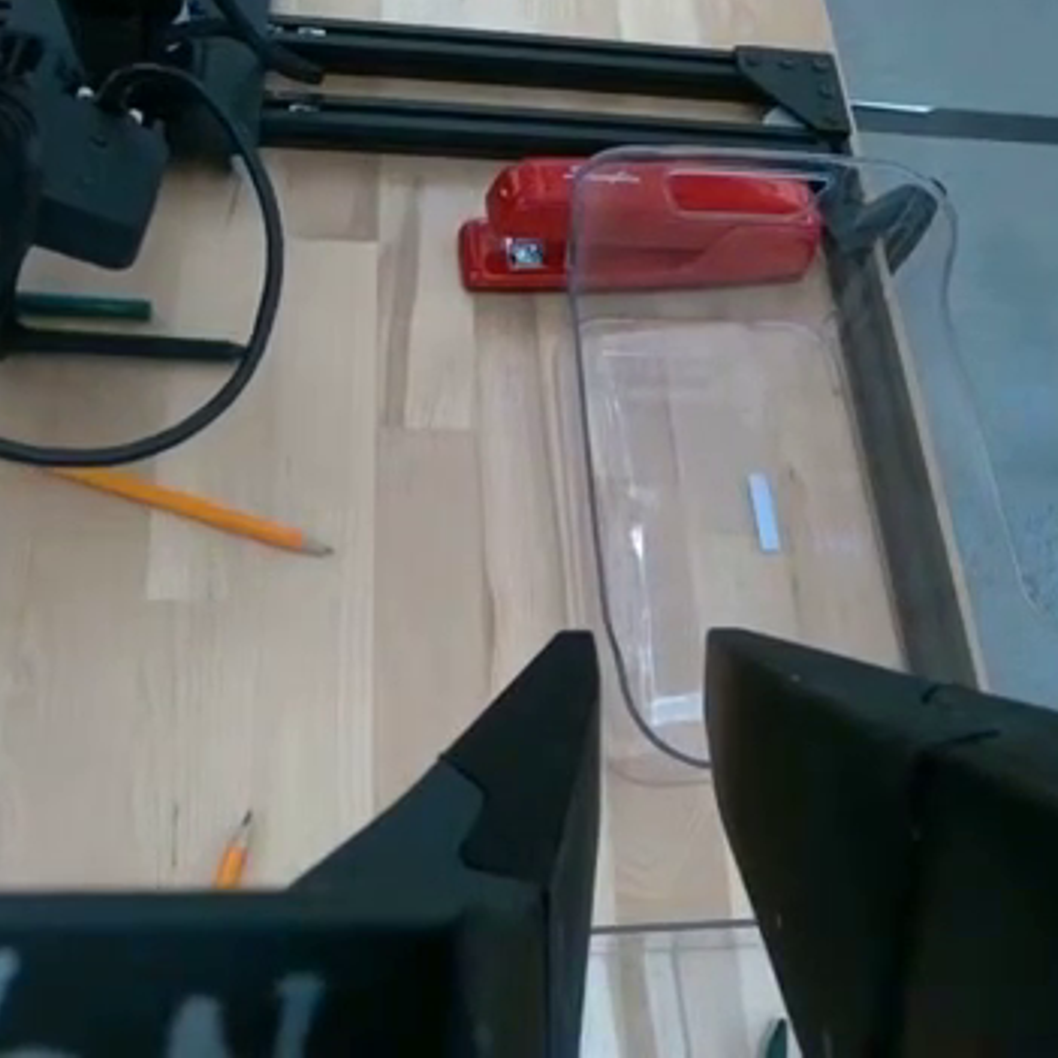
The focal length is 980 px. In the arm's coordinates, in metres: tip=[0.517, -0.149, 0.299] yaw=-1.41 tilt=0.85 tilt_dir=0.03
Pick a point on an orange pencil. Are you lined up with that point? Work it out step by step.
Orange pencil: pixel (128, 486)
Spot straight below the gripper: (469, 918)
Error right in the picture ≈ -0.155 m
Error up in the picture ≈ 0.168 m
Picture right, in the arm's axes = (cos(yaw), sin(yaw)) = (cos(-1.41), sin(-1.41)) = (0.160, -0.987)
Picture up, in the arm's axes = (-sin(yaw), cos(yaw)) = (0.987, 0.160)
Move = error right × picture right + error up × picture up = -0.155 × (0.160, -0.987) + 0.168 × (0.987, 0.160) = (0.141, 0.180) m
New position = tip + move = (0.517, -0.149) + (0.141, 0.180) = (0.658, 0.031) m
Distance to move = √(0.141² + 0.180²) = 0.229 m
Lined up (within 0.02 m)? 0.229 ≥ 0.02, so no
